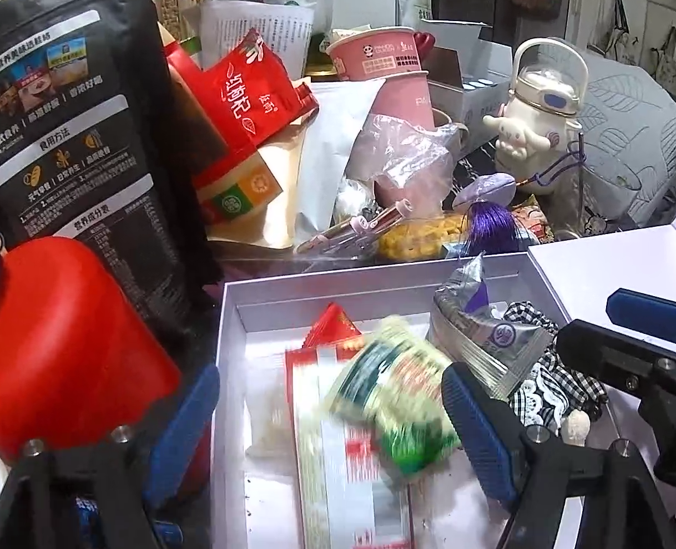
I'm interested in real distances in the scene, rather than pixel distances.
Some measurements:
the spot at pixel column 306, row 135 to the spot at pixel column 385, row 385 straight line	20.5 cm
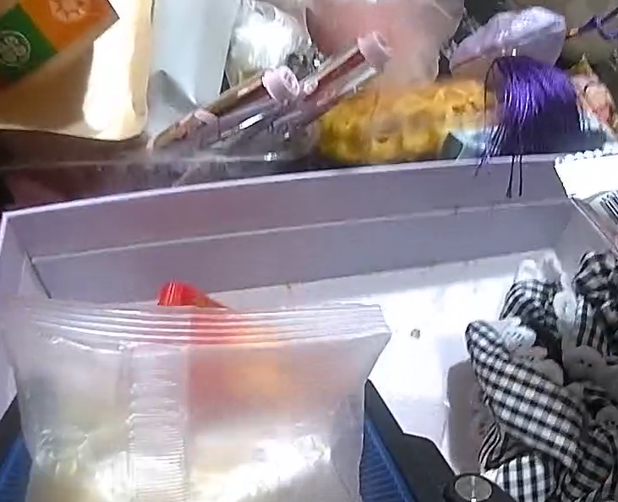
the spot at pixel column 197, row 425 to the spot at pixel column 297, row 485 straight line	2.4 cm
